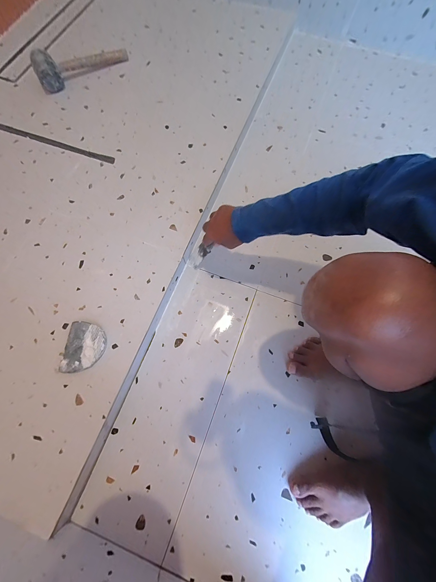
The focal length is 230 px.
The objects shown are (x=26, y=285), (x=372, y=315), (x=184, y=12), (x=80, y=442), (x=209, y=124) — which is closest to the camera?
(x=372, y=315)

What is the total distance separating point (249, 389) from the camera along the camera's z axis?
0.54 meters

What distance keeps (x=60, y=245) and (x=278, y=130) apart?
0.80 metres

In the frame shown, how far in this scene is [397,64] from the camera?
91.1 cm

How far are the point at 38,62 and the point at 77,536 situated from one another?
51.51 inches

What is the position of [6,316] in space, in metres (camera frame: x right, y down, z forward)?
(-0.508, 0.062, 0.544)

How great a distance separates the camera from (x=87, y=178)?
0.67 meters

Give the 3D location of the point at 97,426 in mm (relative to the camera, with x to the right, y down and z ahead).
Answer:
(-249, 279, 468)

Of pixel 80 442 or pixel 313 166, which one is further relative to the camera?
pixel 313 166

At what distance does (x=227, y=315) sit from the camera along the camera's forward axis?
1.941 feet

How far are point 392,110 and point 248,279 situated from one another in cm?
86.0

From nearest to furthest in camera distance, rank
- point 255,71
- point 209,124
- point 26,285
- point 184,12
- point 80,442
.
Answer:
point 80,442, point 26,285, point 209,124, point 255,71, point 184,12

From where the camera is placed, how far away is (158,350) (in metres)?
0.56

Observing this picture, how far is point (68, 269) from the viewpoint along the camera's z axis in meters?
0.57

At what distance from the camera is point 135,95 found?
0.79 metres

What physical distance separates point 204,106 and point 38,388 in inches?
36.48

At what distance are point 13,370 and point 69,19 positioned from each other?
1419 mm

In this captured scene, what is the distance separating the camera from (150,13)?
0.98m

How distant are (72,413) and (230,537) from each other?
41.6cm

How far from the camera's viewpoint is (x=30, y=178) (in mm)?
672

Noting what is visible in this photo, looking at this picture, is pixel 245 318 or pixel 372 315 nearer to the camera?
pixel 372 315

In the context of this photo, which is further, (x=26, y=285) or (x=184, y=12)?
(x=184, y=12)

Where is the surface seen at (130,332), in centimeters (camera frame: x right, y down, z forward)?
(-20.1, 9.5, 52.0)
